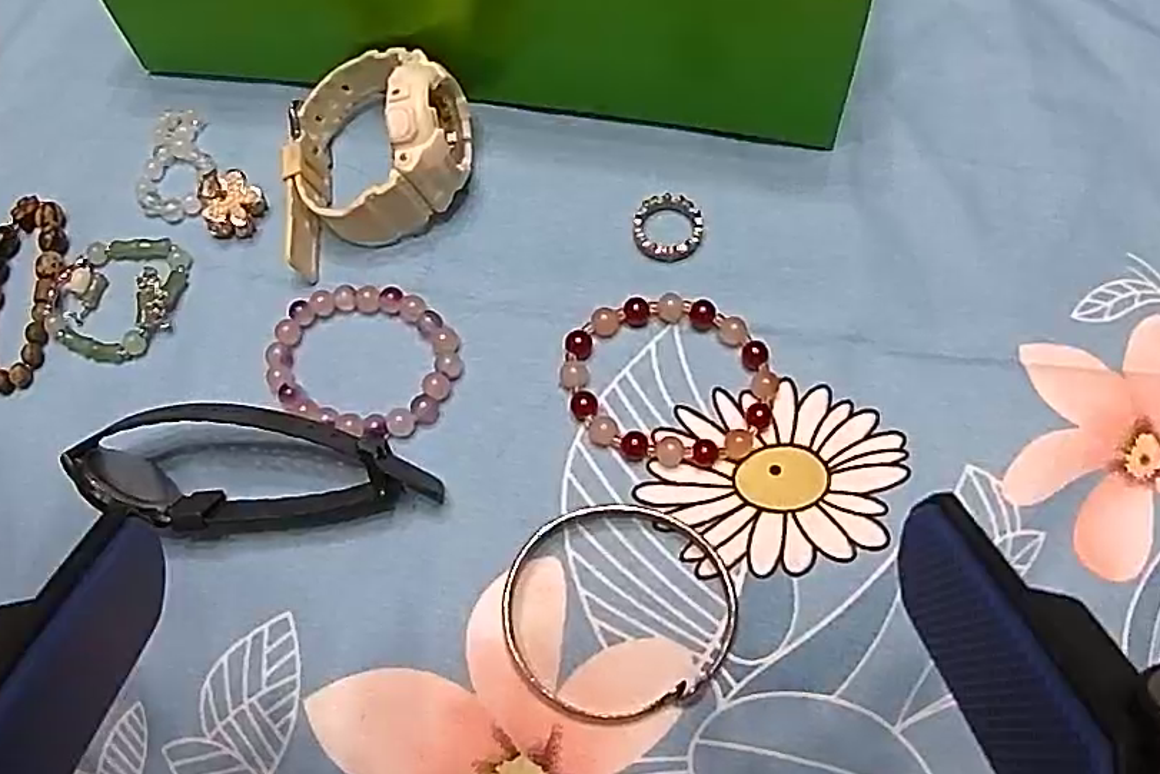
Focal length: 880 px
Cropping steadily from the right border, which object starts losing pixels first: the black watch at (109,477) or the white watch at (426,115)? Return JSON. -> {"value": "the white watch"}
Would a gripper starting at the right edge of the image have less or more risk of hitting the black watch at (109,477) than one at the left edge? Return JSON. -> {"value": "less"}
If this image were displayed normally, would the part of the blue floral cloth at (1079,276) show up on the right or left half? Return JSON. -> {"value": "right"}
